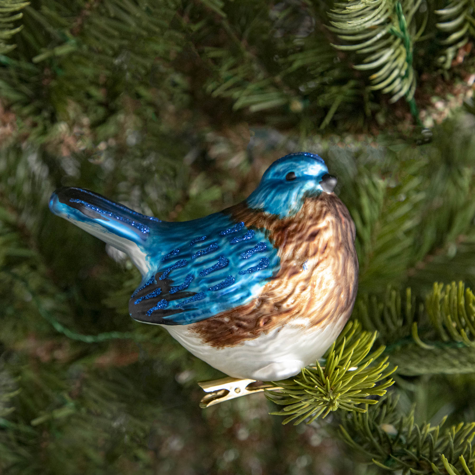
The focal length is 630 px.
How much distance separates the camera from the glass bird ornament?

0.204 meters

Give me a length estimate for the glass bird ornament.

0.105 meters

